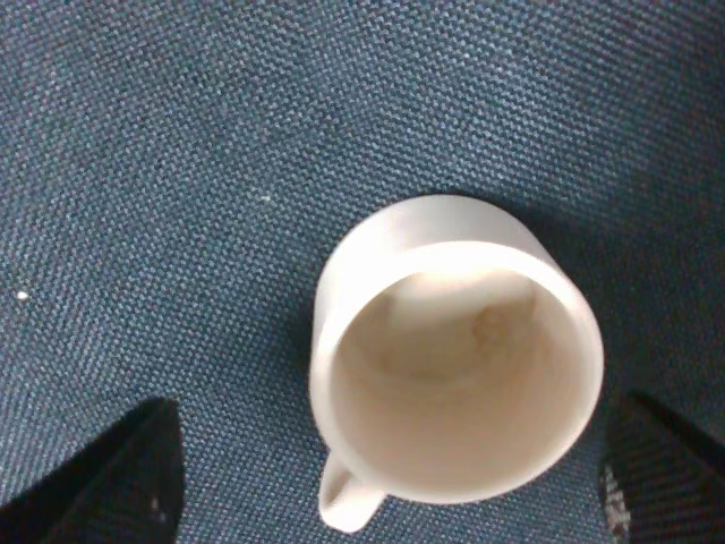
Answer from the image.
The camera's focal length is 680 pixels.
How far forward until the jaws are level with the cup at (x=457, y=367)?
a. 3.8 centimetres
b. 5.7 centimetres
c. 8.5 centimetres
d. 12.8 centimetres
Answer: a
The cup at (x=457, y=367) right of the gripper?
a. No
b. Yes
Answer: b
